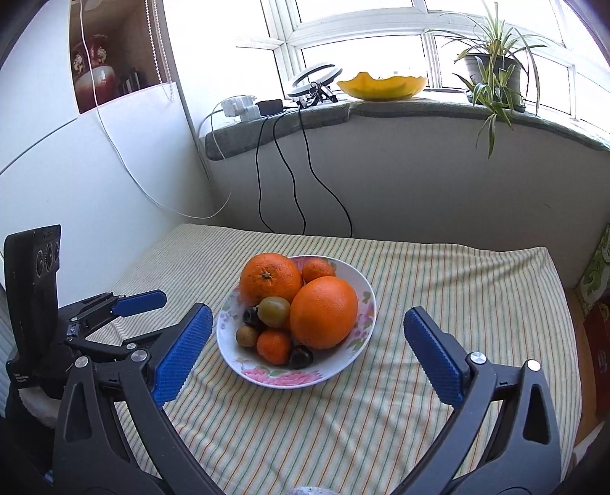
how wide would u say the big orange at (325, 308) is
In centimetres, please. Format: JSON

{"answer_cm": 5.9}

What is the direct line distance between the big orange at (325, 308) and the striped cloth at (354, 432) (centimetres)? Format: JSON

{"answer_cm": 11.7}

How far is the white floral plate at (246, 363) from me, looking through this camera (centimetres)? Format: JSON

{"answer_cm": 20.2}

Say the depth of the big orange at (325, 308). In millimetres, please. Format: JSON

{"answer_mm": 192}

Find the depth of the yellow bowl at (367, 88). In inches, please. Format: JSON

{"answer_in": 13.9}

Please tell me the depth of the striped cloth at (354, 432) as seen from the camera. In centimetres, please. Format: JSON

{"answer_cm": 14.4}

